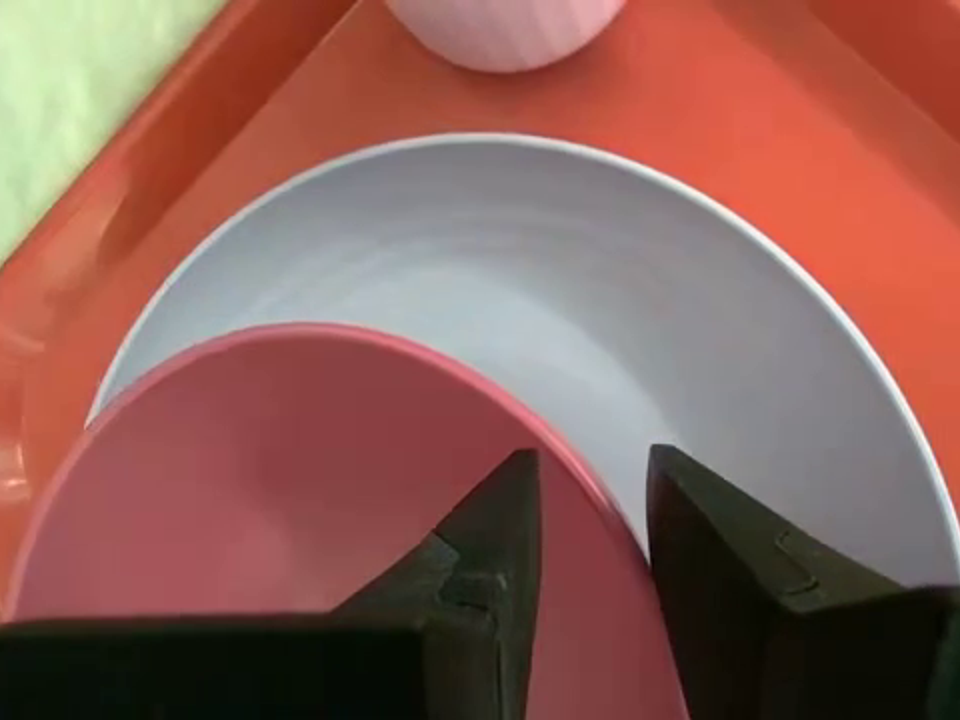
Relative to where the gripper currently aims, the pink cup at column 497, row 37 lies 19 millimeters to the left and 77 millimeters up.
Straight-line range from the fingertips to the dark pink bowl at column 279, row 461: 75 millimeters.
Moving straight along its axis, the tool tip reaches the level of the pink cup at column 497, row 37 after 99 millimeters.
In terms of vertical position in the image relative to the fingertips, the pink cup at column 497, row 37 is further up.
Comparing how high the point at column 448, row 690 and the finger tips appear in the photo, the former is lower.
